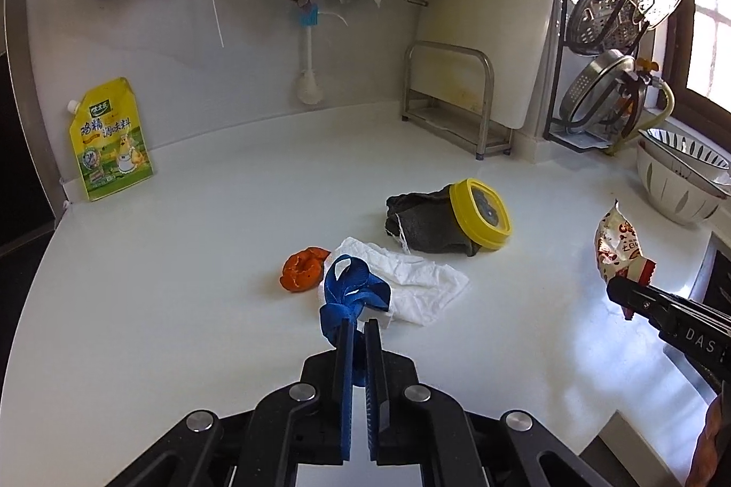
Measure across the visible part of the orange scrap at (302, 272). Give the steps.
Actual size ≈ 3.9 cm
Opposite edges: (297, 292), (310, 247)
Size in the image = sqrt((310 - 297)^2 + (292 - 247)^2) = 47 px
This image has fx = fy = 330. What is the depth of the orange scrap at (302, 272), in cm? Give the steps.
Distance from the camera = focal length * actual size / size in the image = 330 * 3.9 / 47 = 27.4 cm
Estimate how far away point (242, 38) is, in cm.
41.9
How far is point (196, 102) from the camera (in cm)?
44.8
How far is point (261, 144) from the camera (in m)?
0.53
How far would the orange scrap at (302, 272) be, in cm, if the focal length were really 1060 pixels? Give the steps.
Distance from the camera = focal length * actual size / size in the image = 1060 * 3.9 / 47 = 88.0 cm
